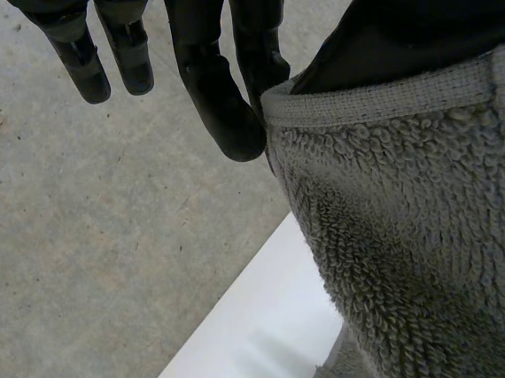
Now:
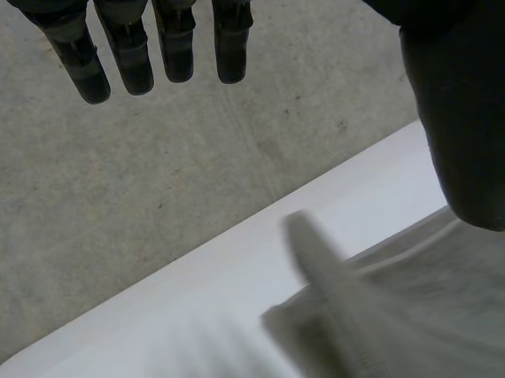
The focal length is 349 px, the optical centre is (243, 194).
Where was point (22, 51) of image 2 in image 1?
out of view
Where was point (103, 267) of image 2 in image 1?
[143, 338]
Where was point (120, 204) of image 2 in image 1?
[136, 262]
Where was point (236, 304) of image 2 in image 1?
[315, 333]
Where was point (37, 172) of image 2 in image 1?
[34, 260]
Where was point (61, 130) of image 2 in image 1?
[44, 205]
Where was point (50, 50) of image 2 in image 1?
[2, 124]
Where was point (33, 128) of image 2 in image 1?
[13, 215]
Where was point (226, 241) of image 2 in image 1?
[266, 258]
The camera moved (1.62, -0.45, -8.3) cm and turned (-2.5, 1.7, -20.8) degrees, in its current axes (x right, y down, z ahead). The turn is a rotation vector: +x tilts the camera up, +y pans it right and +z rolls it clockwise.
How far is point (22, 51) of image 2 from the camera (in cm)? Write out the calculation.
In image 1: out of view, so can't triangulate
Estimated depth: about 53.0 cm
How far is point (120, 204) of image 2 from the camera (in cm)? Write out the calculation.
In image 1: (136, 262)
Lens distortion: small
Corrected for the turn = (136, 262) rotated by (2.5, -1.7, 20.8) degrees = (111, 203)
Parallax in x = 111 - 120 = -9 px, too small to triangulate
Estimated depth: about 59.7 cm
